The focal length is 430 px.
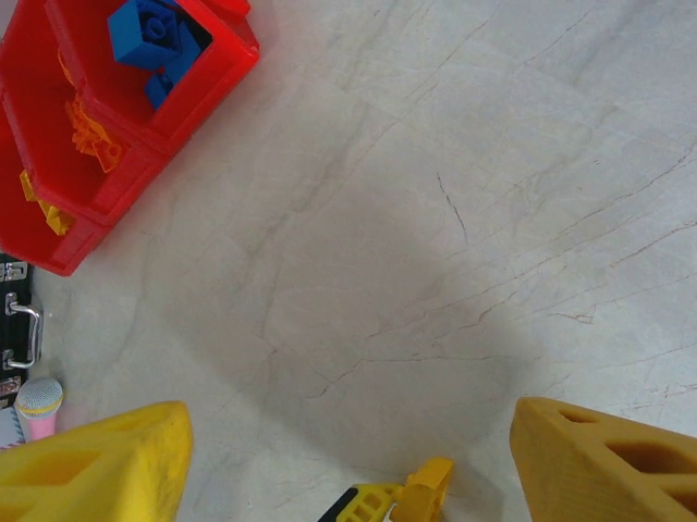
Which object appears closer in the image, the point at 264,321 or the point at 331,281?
the point at 331,281

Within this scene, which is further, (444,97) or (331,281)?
(331,281)

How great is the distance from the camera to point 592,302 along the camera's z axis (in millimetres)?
217

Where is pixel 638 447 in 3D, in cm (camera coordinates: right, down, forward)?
(4.9, 3.1, 7.0)

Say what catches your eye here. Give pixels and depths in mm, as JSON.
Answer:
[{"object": "blue bricks", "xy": [153, 33], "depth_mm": 311}]

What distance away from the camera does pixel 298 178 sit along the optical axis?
31.5cm

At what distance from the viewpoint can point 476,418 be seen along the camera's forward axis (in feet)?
0.852

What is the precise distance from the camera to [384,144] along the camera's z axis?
0.895 feet

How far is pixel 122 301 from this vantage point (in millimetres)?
476

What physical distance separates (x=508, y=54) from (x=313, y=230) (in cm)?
16.5

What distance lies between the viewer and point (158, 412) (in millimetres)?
84

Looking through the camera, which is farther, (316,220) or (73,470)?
(316,220)

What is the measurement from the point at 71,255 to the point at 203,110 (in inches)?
10.08

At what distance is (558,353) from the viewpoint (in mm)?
230

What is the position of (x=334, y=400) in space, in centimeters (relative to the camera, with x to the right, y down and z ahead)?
(-0.6, 10.4, 32.1)

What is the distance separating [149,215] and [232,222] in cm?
12.1

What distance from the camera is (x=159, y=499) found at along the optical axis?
7.9 cm

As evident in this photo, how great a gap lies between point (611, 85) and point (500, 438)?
0.654 ft
